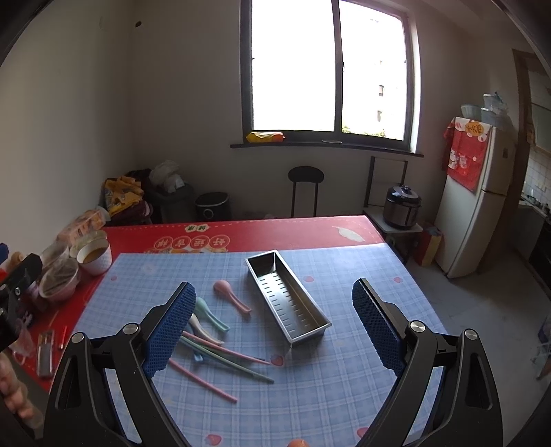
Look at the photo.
Prompt: Tell me the distance from the viewpoint to pixel [116, 161].
(A) 26 in (B) 43 in (C) 71 in
Response: B

Prompt: How far would I have to move to get from pixel [386, 341] to pixel [302, 293] in a straight line?
(A) 33 in (B) 67 in (C) 17 in
Response: C

Prompt: How far is pixel [135, 136] from me, looking through this camera?
(A) 49 in (B) 26 in
Response: A

Prompt: Which has the larger distance to the camera, pixel [302, 293] or pixel [386, 341]?
(A) pixel [386, 341] (B) pixel [302, 293]
Response: B

Prompt: Estimate the camera's range to pixel [320, 366].
(A) 13 in (B) 7 in
Response: A

